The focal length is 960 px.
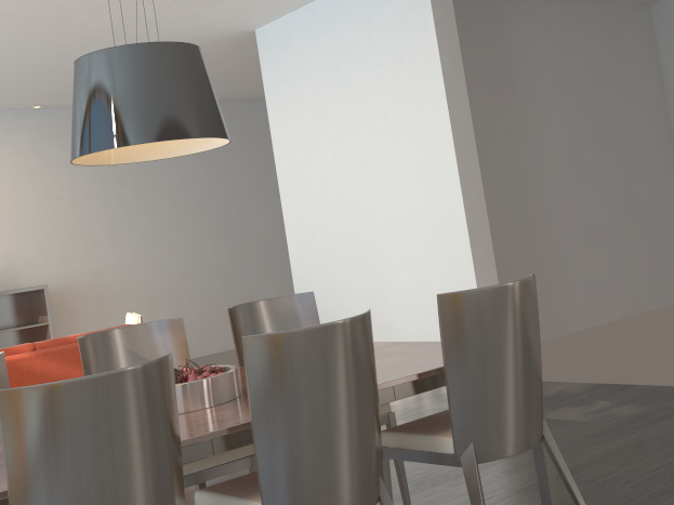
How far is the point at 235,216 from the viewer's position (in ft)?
40.3

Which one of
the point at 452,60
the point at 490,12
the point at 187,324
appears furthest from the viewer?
the point at 187,324

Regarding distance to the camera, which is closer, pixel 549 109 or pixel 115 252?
pixel 549 109

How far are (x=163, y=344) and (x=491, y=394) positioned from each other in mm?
1539

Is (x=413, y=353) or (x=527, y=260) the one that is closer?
(x=413, y=353)

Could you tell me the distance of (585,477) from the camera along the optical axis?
14.1 ft

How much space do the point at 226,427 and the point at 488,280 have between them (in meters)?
4.25

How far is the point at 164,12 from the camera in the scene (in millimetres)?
7411

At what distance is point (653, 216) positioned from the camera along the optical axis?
32.2ft

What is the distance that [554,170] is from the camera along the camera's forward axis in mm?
8943

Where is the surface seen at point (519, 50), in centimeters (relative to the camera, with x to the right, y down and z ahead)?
(170, -188, 880)

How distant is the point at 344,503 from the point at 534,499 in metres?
1.50

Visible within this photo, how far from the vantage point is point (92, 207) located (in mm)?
11146

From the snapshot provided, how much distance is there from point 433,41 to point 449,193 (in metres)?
1.09

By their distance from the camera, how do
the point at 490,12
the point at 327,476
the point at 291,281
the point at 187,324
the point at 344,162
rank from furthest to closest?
1. the point at 291,281
2. the point at 187,324
3. the point at 490,12
4. the point at 344,162
5. the point at 327,476

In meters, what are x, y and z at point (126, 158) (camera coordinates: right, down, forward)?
(-0.80, -0.36, 3.63)

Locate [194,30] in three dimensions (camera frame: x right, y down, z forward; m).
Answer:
(-1.24, -1.92, 8.17)

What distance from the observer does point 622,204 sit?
951cm

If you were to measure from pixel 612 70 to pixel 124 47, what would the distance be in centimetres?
743

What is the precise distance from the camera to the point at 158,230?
11.6 metres

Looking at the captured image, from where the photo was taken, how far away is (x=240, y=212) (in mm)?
12341

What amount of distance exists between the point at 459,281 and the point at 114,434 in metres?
4.72
